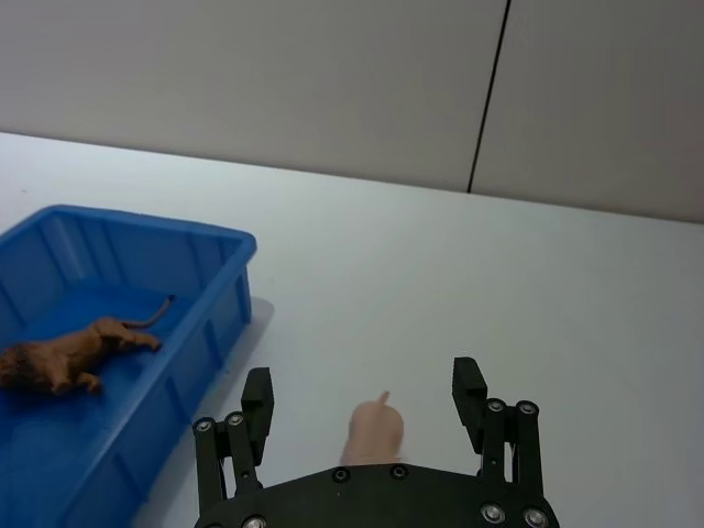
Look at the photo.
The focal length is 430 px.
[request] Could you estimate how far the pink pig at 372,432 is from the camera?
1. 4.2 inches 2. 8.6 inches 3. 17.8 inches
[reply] 2
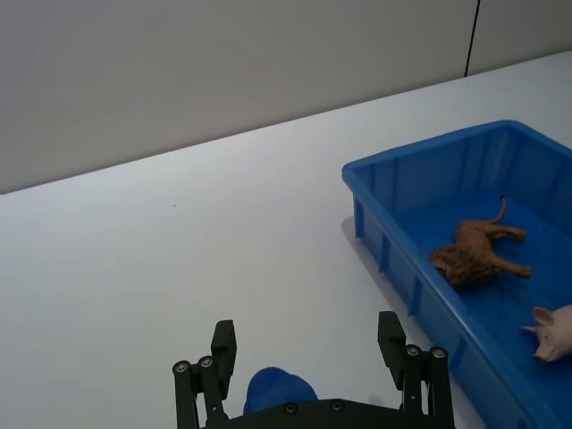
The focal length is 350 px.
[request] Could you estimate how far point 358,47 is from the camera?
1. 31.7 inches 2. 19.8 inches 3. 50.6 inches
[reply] 2
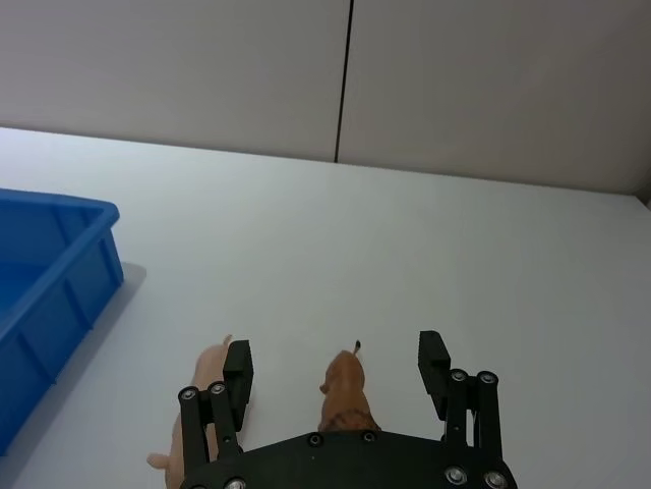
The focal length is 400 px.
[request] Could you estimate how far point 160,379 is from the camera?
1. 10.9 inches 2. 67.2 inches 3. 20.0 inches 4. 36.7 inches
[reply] 1
